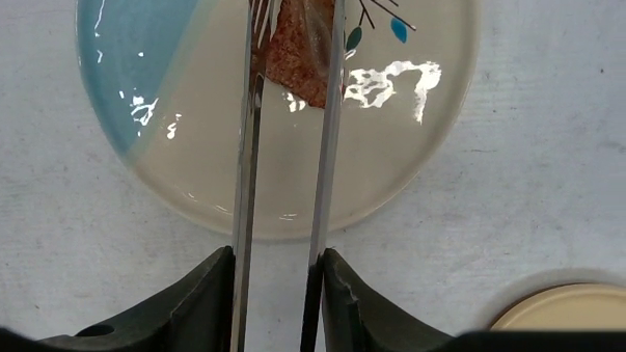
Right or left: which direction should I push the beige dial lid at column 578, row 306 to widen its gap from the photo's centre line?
right
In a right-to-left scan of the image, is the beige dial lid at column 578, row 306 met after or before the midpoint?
before
